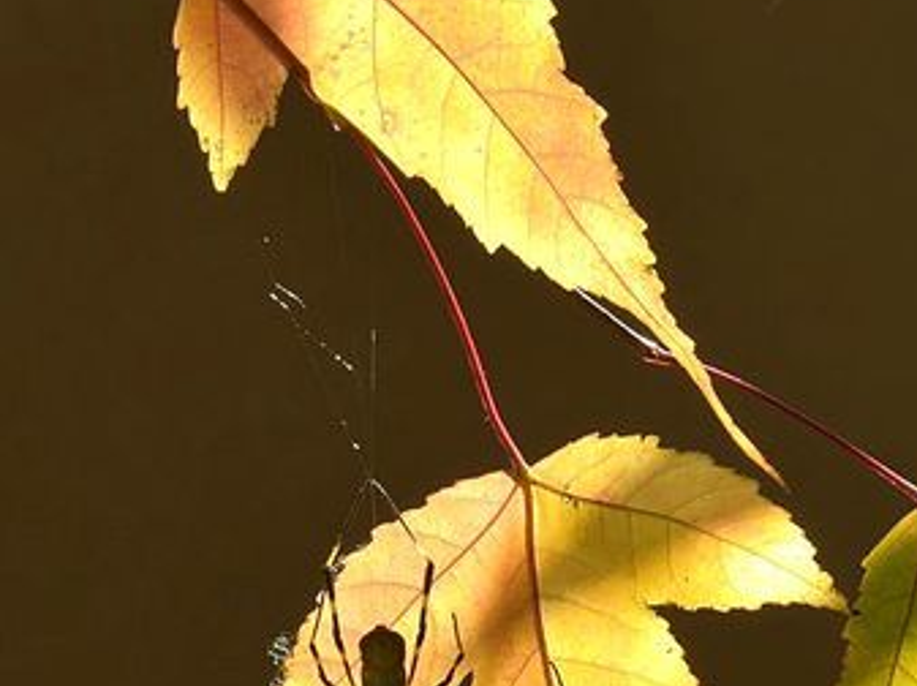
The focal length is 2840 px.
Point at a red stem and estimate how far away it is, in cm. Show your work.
Position in the image: (450, 306)
Edge pixels: (357, 132), (526, 475)
Size in the image = √((526 - 357)² + (475 - 132)²) = 382 px
Actual size ≈ 3.7 cm
Distance from the camera = focal length × actual size / size in the image = 2840 × 3.7 / 382 = 27.5 cm
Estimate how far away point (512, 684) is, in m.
0.270
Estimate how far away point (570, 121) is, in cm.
22.9
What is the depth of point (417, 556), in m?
0.281
